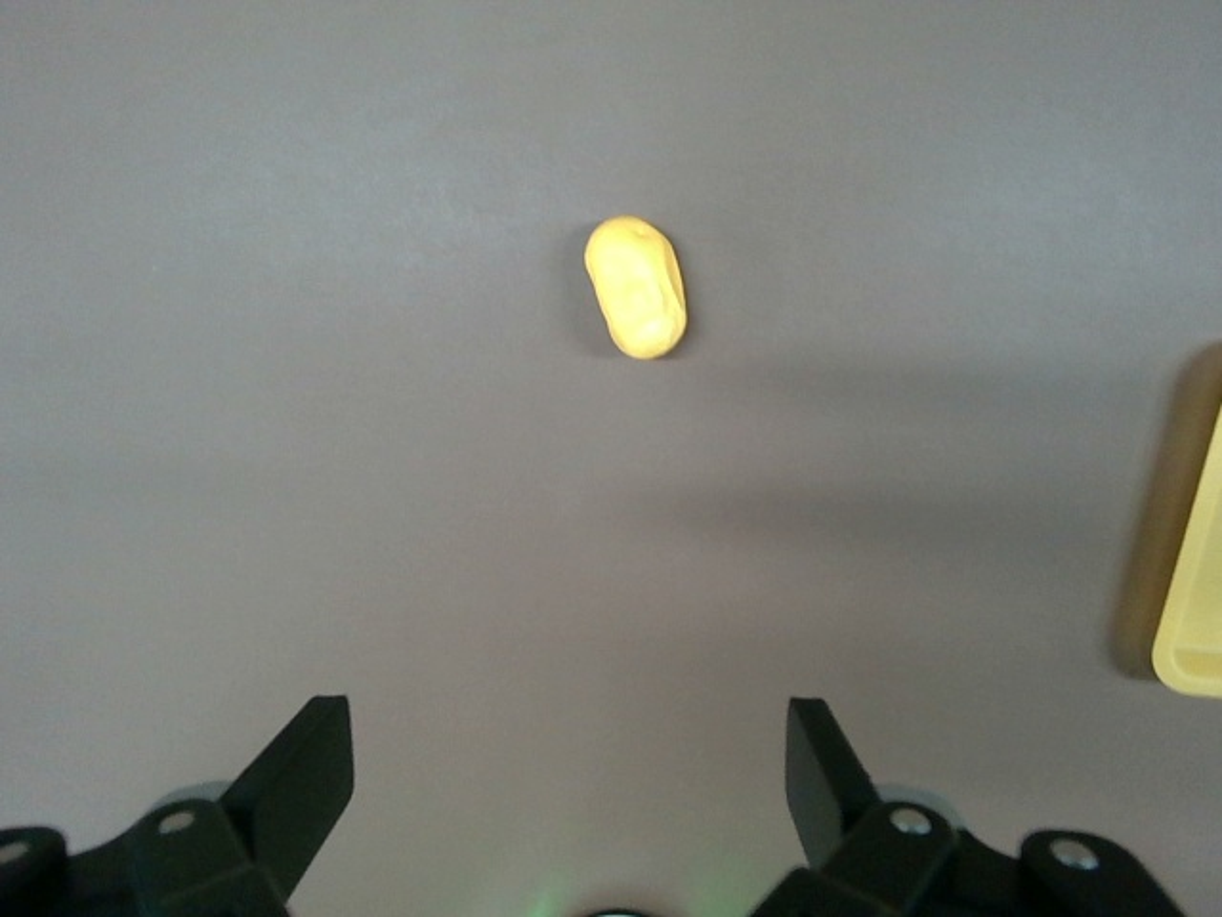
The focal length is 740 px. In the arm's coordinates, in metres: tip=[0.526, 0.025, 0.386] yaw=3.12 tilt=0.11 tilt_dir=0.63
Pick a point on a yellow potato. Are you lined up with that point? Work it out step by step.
Yellow potato: at (631, 256)
Going straight down, the gripper lands at: (647, 472)
Error right in the image ≈ -0.005 m
Error up in the image ≈ 0.143 m
Image right, in the arm's axes = (cos(yaw), sin(yaw)) = (cos(3.12), sin(3.12)) = (-1.000, 0.022)
Image up, in the arm's axes = (-sin(yaw), cos(yaw)) = (-0.022, -1.000)
Move = error right * image right + error up * image up = -0.005 * (-1.000, 0.022) + 0.143 * (-0.022, -1.000) = (0.002, -0.143) m
New position = tip + move = (0.526, 0.025) + (0.002, -0.143) = (0.528, -0.118) m
Distance to move = sqrt(0.002^2 + (-0.143)^2) = 0.143 m
Lined up (within 0.02 m)? 0.143 >= 0.02, so no
